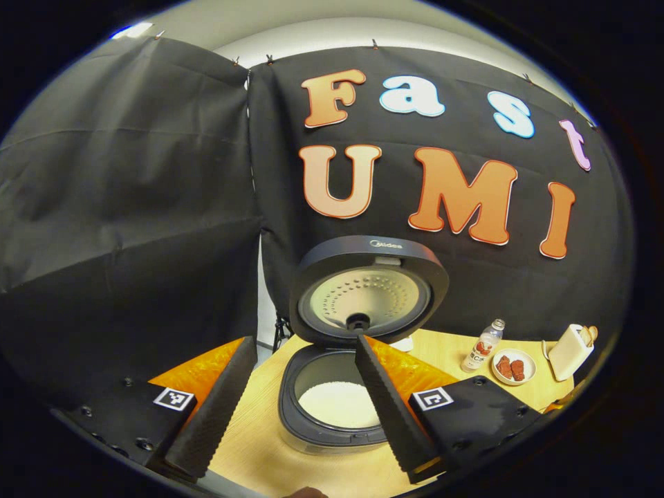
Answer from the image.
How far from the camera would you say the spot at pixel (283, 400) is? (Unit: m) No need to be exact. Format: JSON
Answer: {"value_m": 0.25}
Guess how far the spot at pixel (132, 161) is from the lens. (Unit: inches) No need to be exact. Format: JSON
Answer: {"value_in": 15}
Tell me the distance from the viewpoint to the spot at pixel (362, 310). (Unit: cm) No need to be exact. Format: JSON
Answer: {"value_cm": 35}
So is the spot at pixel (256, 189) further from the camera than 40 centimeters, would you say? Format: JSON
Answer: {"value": true}
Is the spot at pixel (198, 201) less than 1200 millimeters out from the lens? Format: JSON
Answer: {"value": true}
